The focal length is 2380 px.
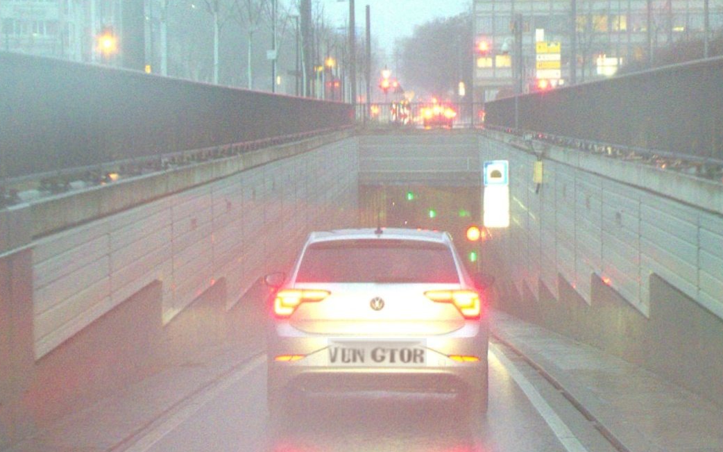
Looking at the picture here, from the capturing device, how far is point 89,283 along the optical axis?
57.0ft

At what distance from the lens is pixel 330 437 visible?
675 inches

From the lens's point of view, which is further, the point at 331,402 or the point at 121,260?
the point at 121,260

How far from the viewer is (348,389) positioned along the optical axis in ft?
56.2

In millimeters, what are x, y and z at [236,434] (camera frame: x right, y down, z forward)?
(-892, 1471, 16938)

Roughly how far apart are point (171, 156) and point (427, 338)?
8.48 metres

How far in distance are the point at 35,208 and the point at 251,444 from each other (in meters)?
2.52

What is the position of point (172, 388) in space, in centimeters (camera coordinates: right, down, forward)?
(-136, 115, 1708)

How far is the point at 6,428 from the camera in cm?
1411

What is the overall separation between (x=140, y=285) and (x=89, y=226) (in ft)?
9.24

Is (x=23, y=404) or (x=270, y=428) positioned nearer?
(x=23, y=404)

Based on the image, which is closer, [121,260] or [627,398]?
[121,260]

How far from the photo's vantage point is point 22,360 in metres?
14.5

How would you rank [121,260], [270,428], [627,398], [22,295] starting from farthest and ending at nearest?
[627,398] > [121,260] > [270,428] > [22,295]

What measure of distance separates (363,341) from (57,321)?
7.75 feet

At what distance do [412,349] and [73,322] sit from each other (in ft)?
7.99

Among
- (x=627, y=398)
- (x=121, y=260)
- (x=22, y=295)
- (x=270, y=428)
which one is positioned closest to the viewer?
(x=22, y=295)

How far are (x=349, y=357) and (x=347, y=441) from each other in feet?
1.97

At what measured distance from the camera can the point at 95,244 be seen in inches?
710

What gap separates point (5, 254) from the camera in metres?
14.0

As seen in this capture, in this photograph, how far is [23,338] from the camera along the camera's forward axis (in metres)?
14.6

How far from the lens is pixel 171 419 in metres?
17.2

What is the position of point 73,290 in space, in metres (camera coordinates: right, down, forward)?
(-2.01, 0.45, 16.62)
